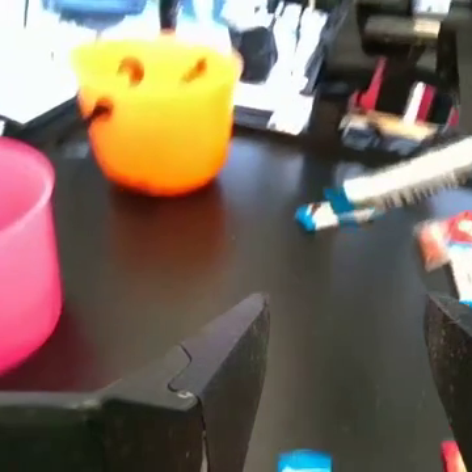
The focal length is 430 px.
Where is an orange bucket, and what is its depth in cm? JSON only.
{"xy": [126, 70], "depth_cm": 50.5}
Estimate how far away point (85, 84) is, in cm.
38.9
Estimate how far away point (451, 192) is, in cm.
57.2
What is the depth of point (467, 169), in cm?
22.8
